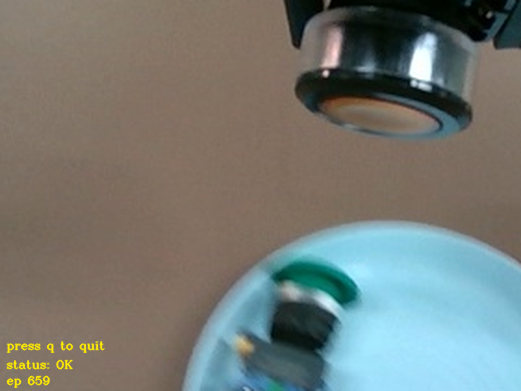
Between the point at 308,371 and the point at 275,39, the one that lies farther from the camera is the point at 275,39.
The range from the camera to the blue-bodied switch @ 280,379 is 27 centimetres.
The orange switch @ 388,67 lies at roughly 13 centimetres from the camera.
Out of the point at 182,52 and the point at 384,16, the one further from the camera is the point at 182,52.
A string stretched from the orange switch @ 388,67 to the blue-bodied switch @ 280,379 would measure 17 centimetres.
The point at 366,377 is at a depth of 30 centimetres.
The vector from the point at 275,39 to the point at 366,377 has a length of 20 centimetres.
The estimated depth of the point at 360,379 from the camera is 30 centimetres.
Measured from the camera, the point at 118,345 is 31 centimetres away.
